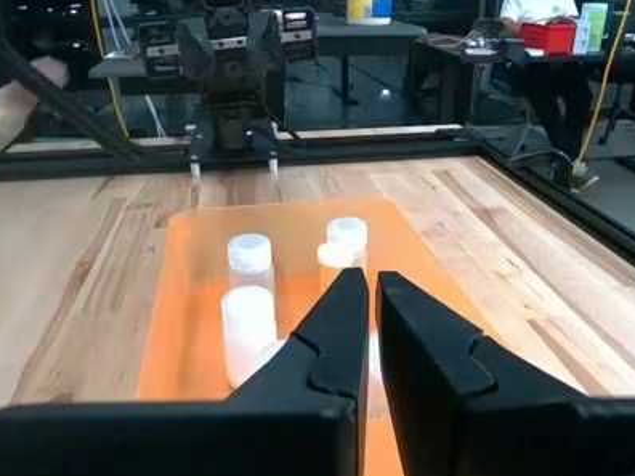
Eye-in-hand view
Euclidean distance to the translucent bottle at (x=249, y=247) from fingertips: 0.287 meters
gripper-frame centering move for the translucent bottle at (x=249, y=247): left: 0.069 meters and down: 0.113 meters
